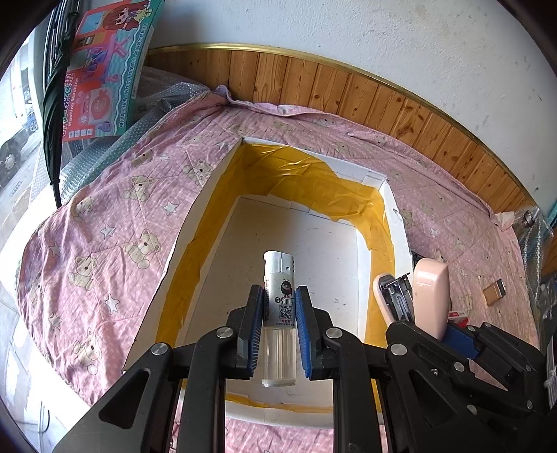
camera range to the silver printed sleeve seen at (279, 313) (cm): 11.3
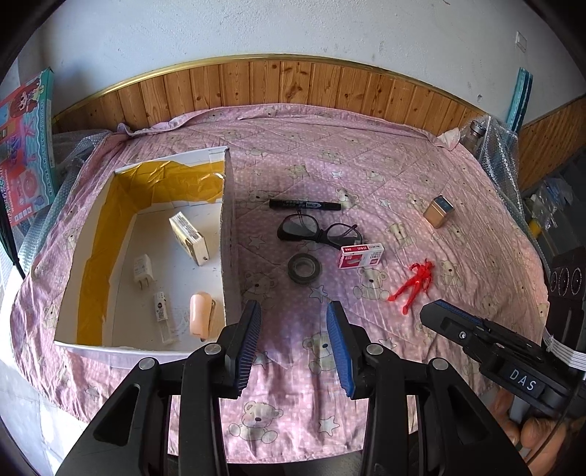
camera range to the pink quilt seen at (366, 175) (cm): 48.7
